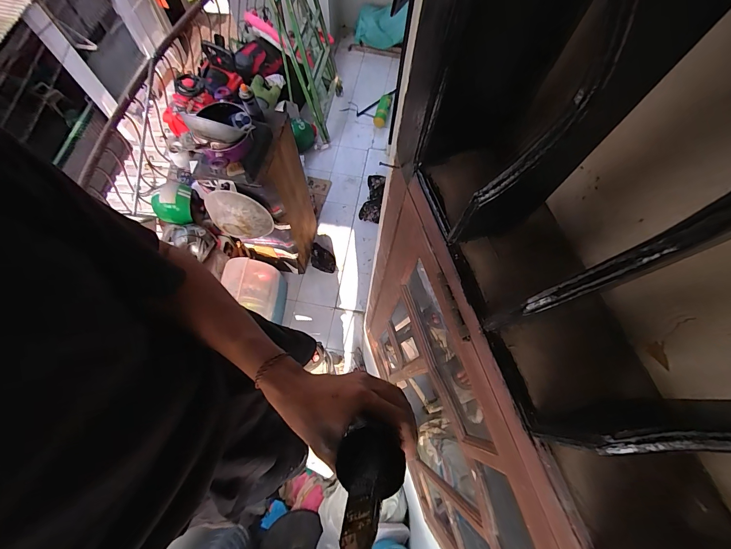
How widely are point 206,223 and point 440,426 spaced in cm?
198.8

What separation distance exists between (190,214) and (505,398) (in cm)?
223.8

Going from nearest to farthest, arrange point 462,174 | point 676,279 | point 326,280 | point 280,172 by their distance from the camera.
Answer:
point 676,279
point 462,174
point 280,172
point 326,280

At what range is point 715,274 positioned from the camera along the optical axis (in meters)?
0.235

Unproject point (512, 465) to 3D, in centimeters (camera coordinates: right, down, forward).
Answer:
(16.1, 20.8, 36.0)

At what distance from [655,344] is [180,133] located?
9.050ft

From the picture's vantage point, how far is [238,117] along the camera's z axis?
4.576 feet

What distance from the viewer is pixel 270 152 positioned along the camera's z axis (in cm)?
159.0

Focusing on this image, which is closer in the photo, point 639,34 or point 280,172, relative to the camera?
point 639,34

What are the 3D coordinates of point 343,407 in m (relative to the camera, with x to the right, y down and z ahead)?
(-0.021, 0.124, 0.308)

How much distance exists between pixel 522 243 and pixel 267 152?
4.897 feet

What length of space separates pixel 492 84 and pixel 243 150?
1.325 meters

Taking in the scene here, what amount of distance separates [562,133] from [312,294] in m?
2.493

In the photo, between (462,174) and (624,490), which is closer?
(624,490)

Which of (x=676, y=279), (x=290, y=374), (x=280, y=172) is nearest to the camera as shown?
(x=676, y=279)

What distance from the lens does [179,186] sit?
2.100m

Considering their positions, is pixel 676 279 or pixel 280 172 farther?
pixel 280 172

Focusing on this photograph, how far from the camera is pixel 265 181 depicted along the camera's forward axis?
1520mm

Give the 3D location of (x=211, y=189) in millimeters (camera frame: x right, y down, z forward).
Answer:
(-760, -419, 1624)

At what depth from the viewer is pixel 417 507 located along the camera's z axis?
5.783 ft

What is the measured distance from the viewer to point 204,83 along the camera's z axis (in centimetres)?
229.4

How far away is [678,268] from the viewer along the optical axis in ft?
0.830

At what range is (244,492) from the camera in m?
0.453
